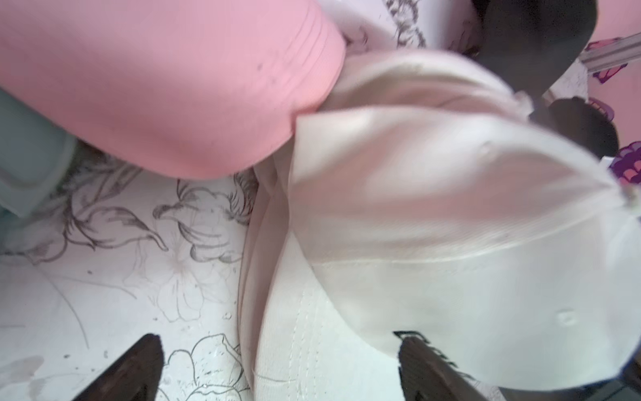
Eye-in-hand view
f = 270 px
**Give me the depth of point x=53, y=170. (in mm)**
98 mm

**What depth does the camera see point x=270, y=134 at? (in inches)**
4.7 in

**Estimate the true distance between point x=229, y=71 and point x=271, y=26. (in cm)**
2.4 cm

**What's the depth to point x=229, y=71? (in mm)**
97 mm

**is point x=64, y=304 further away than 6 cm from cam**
yes

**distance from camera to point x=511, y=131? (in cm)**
11.9 cm

